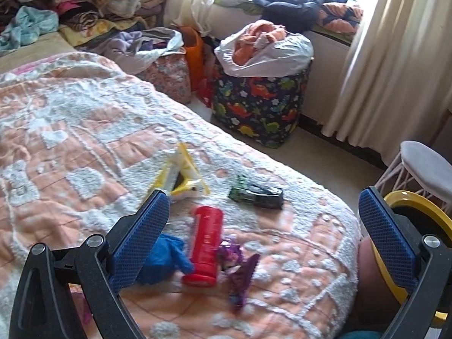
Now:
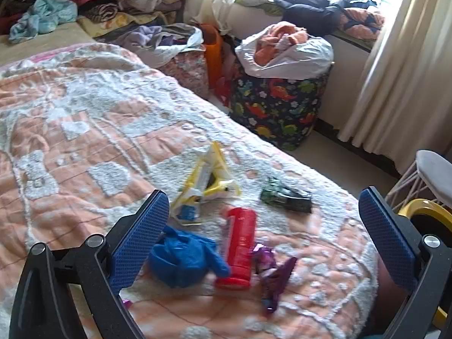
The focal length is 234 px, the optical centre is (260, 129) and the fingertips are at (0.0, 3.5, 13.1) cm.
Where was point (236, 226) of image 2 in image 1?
[202, 224]
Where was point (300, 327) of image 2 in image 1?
[269, 324]
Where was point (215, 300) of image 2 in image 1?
[184, 297]
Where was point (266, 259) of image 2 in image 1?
[231, 256]
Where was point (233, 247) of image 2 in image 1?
[198, 245]
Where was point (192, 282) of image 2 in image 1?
[160, 279]
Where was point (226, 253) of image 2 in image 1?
[192, 251]
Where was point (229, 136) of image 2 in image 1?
[200, 136]
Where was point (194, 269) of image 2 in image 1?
[159, 266]
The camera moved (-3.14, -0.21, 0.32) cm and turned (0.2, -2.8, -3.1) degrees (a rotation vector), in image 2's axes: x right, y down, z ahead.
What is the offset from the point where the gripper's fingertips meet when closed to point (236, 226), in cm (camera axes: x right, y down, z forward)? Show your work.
Match in image 1: (202, 224)
Lens distortion: too large to triangulate
Estimated depth ~ 22.7 cm
Right of the camera ~ -2.5 cm
Down from the camera ~ 10.0 cm
Offset = (right, down, depth) - fingertips = (-2.5, 10.0, 22.7) - (0.0, 3.5, 13.1) = (-2.5, 6.5, 9.6) cm
Would closing now pinch that exact spot? no
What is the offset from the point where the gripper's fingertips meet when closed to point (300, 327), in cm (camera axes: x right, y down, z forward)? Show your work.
Match in image 1: (269, 324)
Lens distortion: too large to triangulate
Estimated depth ~ 16.4 cm
Right of the camera ~ 3.8 cm
Down from the camera ~ 19.3 cm
Offset = (right, down, depth) - fingertips = (3.8, 19.3, 16.4) - (0.0, 3.5, 13.1) = (3.8, 15.8, 3.3) cm
Would closing now pinch that exact spot? no
